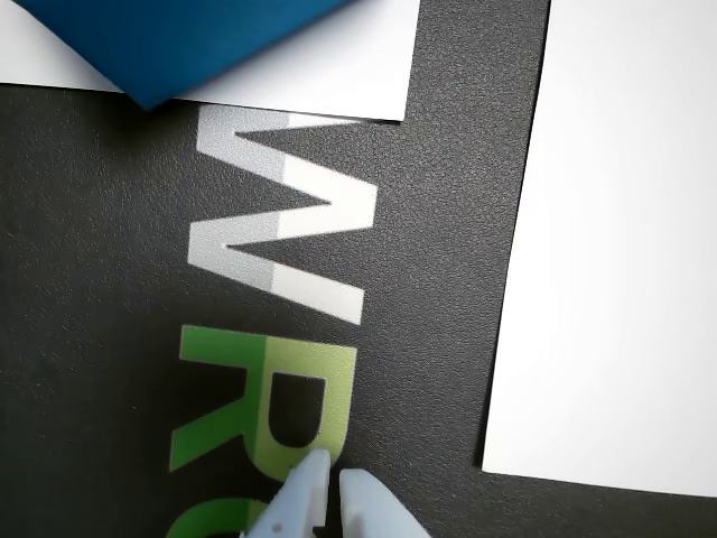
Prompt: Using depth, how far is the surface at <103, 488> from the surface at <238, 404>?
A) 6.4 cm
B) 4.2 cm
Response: B

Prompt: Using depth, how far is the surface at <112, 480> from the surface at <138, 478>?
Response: 0.7 cm

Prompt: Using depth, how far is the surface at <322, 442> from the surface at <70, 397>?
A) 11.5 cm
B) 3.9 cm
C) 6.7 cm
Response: C

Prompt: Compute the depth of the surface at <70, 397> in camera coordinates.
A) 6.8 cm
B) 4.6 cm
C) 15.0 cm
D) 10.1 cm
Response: D

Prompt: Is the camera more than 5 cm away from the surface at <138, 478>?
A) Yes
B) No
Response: A

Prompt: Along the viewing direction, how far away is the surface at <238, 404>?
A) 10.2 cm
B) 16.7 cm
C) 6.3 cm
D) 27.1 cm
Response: A

